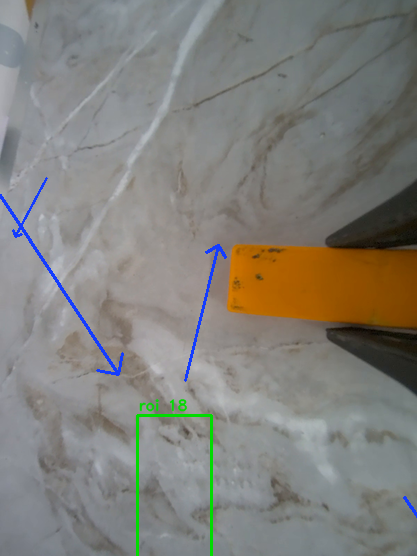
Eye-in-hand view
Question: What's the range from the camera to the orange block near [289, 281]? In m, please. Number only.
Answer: 0.087

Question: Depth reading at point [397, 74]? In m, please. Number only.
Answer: 0.100

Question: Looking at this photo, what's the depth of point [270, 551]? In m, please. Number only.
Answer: 0.097

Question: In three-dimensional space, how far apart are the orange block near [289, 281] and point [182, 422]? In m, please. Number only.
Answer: 0.085

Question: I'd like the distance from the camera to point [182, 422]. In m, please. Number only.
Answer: 0.113

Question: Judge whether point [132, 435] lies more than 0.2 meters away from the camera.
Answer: Nope

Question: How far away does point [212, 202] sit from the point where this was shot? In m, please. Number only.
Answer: 0.117

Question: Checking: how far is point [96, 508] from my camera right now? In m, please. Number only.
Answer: 0.121

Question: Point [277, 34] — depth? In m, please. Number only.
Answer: 0.115

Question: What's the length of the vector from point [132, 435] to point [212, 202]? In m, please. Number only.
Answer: 0.126

